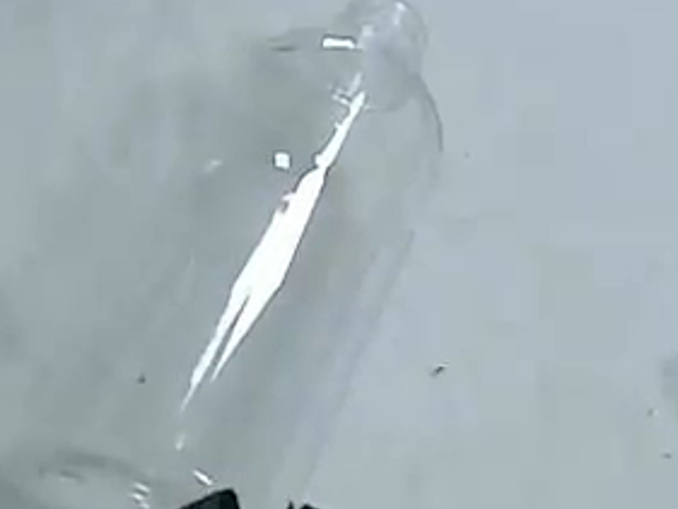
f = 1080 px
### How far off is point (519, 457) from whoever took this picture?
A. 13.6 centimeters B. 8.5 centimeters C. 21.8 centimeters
C. 21.8 centimeters

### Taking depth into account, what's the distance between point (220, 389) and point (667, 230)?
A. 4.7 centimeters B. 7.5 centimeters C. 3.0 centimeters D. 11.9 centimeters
D. 11.9 centimeters

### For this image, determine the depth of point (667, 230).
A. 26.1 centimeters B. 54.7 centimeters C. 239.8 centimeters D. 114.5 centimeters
A. 26.1 centimeters

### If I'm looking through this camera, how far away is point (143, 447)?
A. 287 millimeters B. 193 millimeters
B. 193 millimeters

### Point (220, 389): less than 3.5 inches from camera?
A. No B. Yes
A. No

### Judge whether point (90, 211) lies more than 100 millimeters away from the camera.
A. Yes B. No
A. Yes

